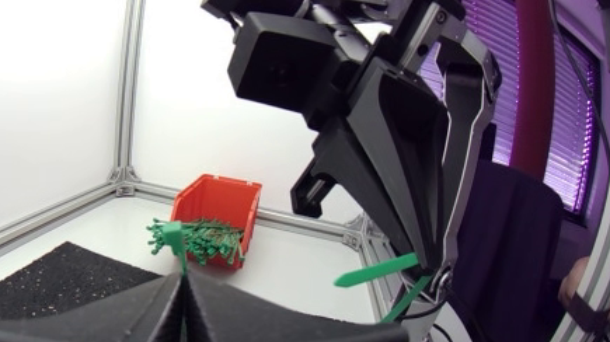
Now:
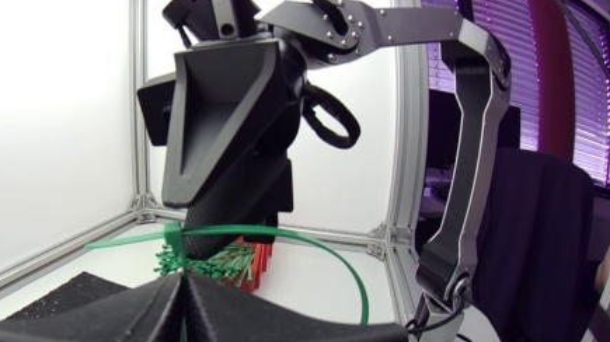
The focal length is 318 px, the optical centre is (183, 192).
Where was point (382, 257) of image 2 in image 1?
[357, 247]
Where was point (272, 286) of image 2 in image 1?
[254, 266]
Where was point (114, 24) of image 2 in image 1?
out of view
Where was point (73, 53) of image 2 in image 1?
[72, 19]
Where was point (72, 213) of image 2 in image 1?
[55, 181]
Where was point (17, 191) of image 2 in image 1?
[4, 154]
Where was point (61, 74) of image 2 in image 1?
[58, 39]
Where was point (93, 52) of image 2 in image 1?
[91, 20]
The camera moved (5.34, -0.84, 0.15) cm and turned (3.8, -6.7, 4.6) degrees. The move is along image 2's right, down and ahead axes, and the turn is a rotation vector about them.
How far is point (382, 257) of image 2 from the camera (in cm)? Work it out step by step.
Same point in image 1: (357, 247)
Lens distortion: too large to triangulate
Depth by eye ≈ 63.7 cm
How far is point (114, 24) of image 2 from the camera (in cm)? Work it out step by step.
Same point in image 1: out of view, so can't triangulate
Depth by eye ≈ 77.6 cm
